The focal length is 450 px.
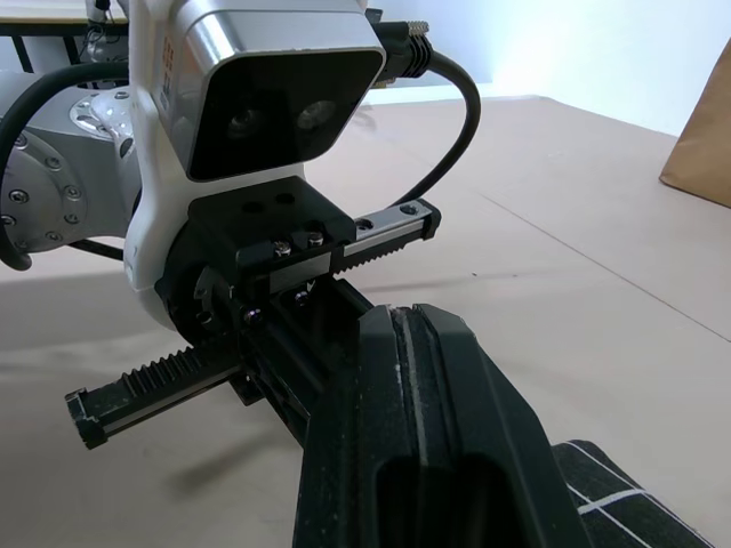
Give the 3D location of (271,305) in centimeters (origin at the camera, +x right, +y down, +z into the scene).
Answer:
(-2.3, 0.8, 12.1)

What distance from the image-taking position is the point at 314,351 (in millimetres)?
115

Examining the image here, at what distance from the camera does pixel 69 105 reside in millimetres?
159

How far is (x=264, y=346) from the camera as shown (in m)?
0.117

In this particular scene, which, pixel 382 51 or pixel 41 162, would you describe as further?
pixel 41 162

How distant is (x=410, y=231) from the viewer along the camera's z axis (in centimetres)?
15.4

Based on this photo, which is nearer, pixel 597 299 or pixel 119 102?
pixel 119 102

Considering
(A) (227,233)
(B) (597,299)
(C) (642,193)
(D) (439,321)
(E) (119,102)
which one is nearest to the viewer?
(D) (439,321)

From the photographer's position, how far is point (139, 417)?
0.116m

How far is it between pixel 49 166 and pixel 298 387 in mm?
123

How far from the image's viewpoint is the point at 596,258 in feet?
1.084

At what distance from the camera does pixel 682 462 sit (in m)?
0.188

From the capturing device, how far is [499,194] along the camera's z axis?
1.367 feet

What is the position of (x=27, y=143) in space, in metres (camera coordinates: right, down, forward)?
(-0.110, -0.044, 0.150)

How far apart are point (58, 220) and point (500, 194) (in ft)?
1.153

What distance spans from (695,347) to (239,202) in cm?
26.2

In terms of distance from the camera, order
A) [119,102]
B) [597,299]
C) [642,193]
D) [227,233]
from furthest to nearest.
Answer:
1. [642,193]
2. [597,299]
3. [119,102]
4. [227,233]

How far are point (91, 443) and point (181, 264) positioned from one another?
1.99 inches

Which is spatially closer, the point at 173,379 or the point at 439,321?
the point at 439,321

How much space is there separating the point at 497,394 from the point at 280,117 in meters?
0.076

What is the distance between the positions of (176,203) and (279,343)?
0.159ft

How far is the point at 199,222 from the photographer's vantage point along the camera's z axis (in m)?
0.121

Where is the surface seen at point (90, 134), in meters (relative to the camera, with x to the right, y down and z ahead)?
(-0.091, -0.048, 0.154)
